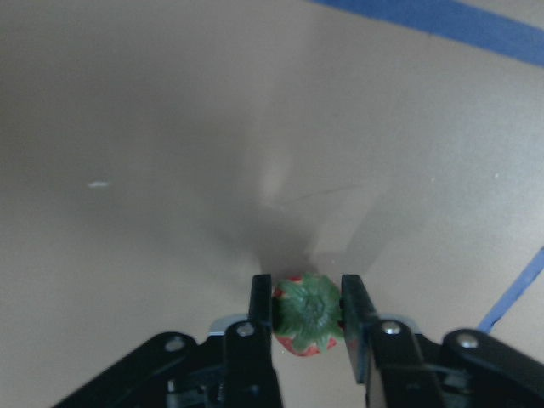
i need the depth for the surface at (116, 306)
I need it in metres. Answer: Close to 0.161 metres.
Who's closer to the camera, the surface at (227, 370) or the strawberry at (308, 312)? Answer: Should be the surface at (227, 370).
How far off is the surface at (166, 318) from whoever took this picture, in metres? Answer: Its depth is about 0.169 metres.
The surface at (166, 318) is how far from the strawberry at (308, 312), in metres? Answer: ~0.063 metres
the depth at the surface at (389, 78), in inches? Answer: Close to 4.8 inches.
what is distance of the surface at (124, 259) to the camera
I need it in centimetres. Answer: 14.8 centimetres or so.
